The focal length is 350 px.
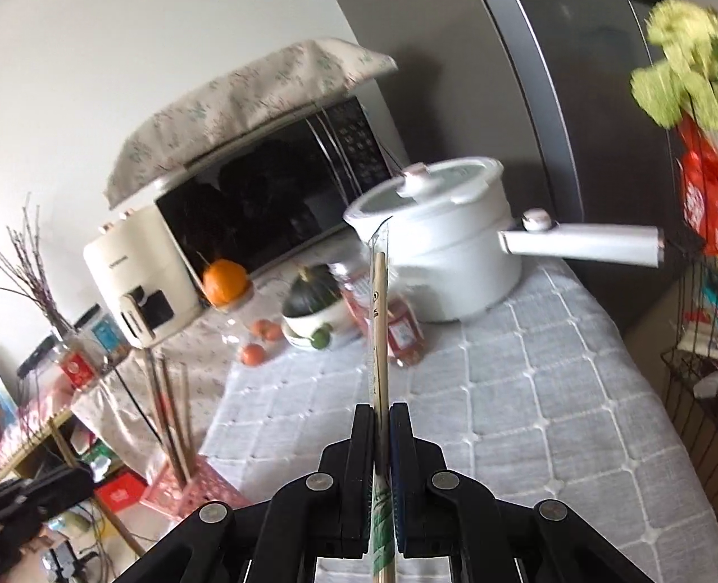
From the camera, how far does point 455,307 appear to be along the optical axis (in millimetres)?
448

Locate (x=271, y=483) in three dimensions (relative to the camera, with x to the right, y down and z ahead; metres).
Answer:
(-0.107, 0.222, 0.353)

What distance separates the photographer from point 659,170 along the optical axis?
0.51 m

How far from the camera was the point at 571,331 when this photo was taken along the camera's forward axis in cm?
35.3

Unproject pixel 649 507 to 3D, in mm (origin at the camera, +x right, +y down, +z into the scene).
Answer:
(218, 158, 152)

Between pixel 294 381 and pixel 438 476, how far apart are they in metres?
0.46

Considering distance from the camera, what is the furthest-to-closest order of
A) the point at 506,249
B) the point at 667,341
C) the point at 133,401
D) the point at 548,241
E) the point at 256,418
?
the point at 133,401 > the point at 667,341 > the point at 256,418 > the point at 506,249 > the point at 548,241

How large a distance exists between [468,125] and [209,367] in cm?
77.4

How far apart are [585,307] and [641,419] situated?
7.23 inches

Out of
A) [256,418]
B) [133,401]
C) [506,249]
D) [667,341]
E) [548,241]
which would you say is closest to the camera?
[548,241]

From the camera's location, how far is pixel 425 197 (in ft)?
1.41

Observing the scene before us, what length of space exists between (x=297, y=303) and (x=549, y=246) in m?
0.38

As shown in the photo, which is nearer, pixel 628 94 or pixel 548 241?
pixel 548 241

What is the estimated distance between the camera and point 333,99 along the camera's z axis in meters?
0.60

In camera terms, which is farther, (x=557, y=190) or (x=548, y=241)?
(x=557, y=190)

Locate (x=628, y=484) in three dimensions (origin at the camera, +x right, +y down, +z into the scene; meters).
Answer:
(0.213, 0.148, 0.179)

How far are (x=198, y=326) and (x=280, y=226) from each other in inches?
11.40

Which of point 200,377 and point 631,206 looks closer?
point 631,206

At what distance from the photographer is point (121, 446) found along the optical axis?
0.70 meters

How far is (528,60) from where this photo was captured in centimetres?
39.3

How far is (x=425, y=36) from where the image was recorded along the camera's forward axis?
1.863 ft

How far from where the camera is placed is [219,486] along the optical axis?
0.30 metres

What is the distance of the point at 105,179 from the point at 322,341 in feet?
2.76
